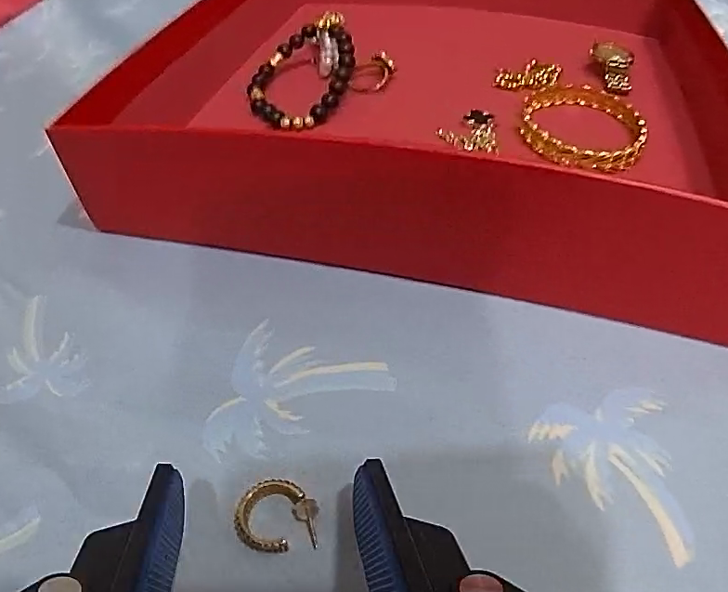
**Question:** The point at [473, 577] or the point at [510, 408]: which one is farther away from the camera? Answer in a sentence.
**Answer:** The point at [510, 408] is the more distant one.

**Question:** From where the camera sits, does the point at [6, 570] lie nearer than the point at [51, 427]?
**Answer:** yes

**Question:** Has the point at [93, 287] got more than 30 cm of space between it and the camera?
**Answer:** no

**Question:** What's nearer the camera in this picture, the point at [73, 504] or the point at [466, 85]? Answer in a sentence.
**Answer:** The point at [73, 504] is the nearer one.

**Question:** Measure the point at [6, 570] to the point at [466, 85], straight line. Report lengths in centimetres. Tell me briefly.
**Answer:** roughly 26.4 cm

**Question:** How far are the point at [51, 427] and the point at [473, 577] from each other? Report lengths in centimetres. Answer in a sentence.
**Answer:** That's roughly 12.6 cm.

